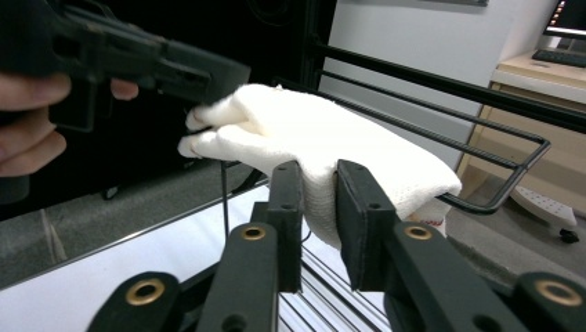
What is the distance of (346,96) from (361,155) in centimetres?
154.7

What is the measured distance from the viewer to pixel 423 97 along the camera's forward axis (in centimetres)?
127.9

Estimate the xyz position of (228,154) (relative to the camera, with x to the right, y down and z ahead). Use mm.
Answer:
(-31, -6, 147)

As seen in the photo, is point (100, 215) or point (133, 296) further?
point (100, 215)

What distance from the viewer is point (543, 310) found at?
0.048 m

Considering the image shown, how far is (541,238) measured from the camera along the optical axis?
1364mm

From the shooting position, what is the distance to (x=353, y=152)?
0.109m

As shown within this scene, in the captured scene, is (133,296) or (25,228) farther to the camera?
(25,228)

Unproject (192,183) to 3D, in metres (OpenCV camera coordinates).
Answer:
(-0.529, 0.088, 1.603)

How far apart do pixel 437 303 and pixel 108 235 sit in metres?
1.463

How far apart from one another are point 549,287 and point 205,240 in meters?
0.433

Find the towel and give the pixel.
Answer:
(311,130)

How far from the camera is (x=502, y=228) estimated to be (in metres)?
1.403

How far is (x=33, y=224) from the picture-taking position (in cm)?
126.0

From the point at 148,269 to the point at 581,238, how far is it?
181.3 centimetres

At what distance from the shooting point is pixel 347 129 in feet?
0.417

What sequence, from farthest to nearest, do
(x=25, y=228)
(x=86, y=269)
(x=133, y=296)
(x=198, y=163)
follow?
(x=198, y=163) → (x=25, y=228) → (x=86, y=269) → (x=133, y=296)

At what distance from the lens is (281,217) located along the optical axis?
75 millimetres
